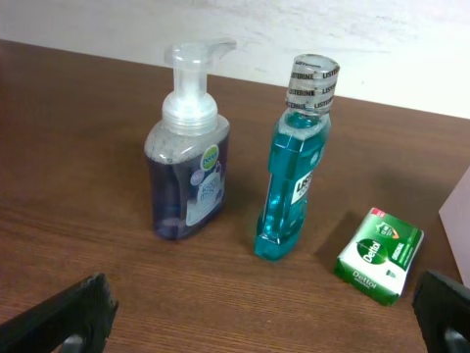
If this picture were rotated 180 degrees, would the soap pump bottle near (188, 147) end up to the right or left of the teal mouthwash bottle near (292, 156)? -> right
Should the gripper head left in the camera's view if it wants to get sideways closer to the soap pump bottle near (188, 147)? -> yes
